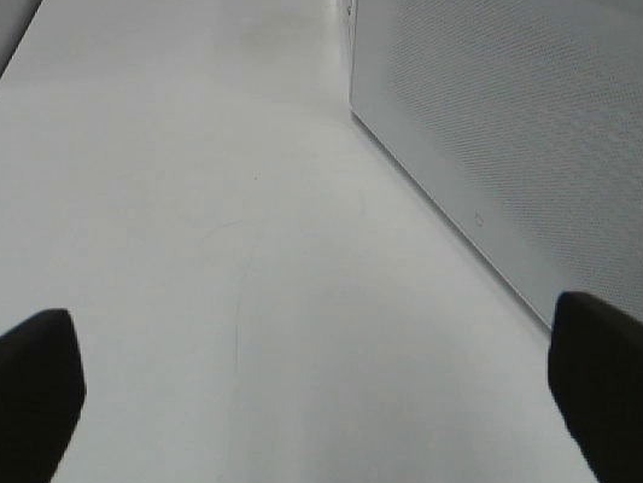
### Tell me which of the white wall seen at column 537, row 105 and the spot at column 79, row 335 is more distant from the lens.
the spot at column 79, row 335

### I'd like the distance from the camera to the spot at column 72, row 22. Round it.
70 centimetres

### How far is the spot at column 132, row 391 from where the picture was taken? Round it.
39 centimetres

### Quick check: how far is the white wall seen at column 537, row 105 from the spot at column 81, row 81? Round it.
47 centimetres

